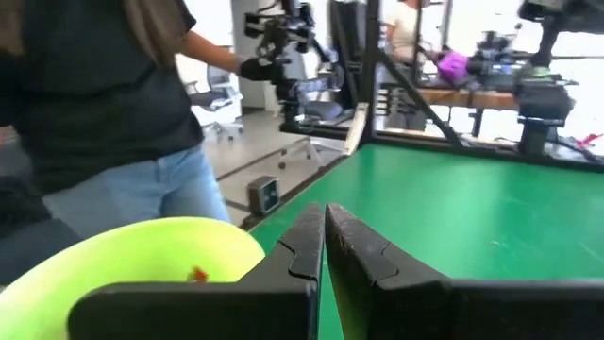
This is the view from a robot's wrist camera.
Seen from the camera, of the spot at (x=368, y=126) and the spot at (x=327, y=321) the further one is the spot at (x=368, y=126).
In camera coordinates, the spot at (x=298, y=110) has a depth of 0.92 meters.
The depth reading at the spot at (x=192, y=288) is 0.03 meters.
